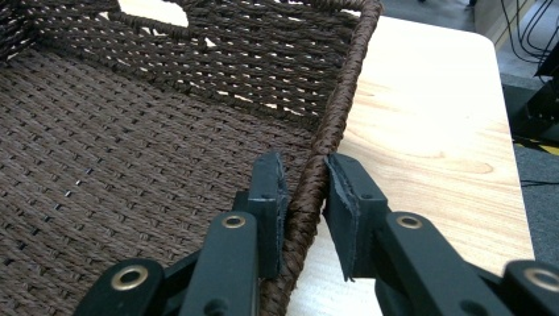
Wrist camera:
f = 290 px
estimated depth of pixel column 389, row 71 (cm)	33.8
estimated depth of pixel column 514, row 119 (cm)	111.9
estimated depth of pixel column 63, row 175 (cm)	22.0
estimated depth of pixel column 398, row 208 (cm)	23.1
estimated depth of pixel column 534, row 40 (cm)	127.1
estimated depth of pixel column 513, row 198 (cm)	24.0
